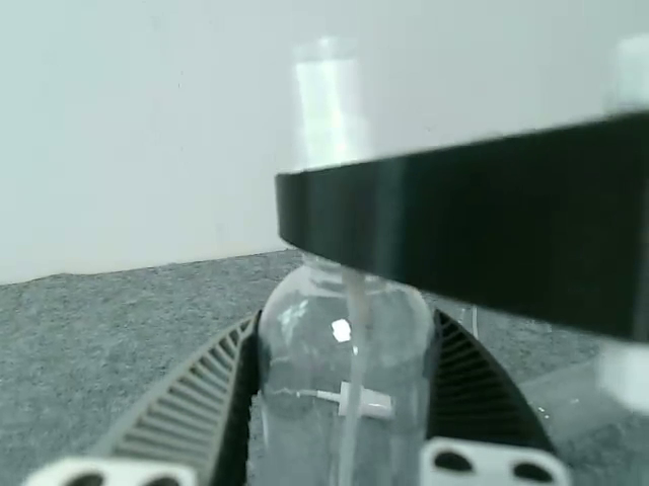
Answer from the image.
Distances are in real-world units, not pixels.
- Distance (the point at x=136, y=140, the point at x=274, y=129): 0.12 m
- nearer of the point at x=201, y=177 and the point at x=59, y=57: the point at x=59, y=57
- excess range of the point at x=227, y=145 relative to the point at x=78, y=70: 0.07 m
- distance the point at x=78, y=70 to the point at x=227, y=145: 0.13 m
- the point at x=375, y=89 depth: 0.41 m
